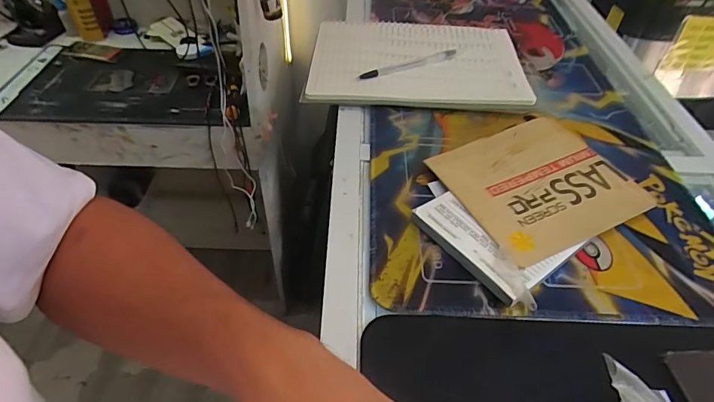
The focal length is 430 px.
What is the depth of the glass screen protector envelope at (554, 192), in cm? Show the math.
Endpoints: (424, 162), (656, 202)
Actual size ≈ 21.9 cm
Apparent size = √((656 − 424)² + (202 − 162)²) = 235 px
Distance from the camera = focal length × actual size / apparent size = 430 × 21.9 / 235 = 40.1 cm
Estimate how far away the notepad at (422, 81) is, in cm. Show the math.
Endpoints: (304, 87), (536, 98)
Actual size ≈ 29.7 cm
Apparent size = √((536 − 304)² + (98 − 87)²) = 232 px
Distance from the camera = focal length × actual size / apparent size = 430 × 29.7 / 232 = 55.0 cm
